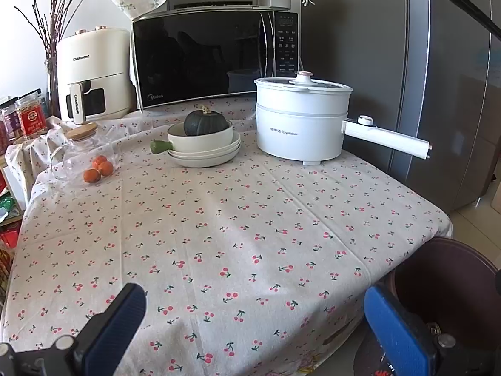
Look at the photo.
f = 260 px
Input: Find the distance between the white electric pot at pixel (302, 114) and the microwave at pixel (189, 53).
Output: 335 mm
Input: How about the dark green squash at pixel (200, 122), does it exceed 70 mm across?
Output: Yes
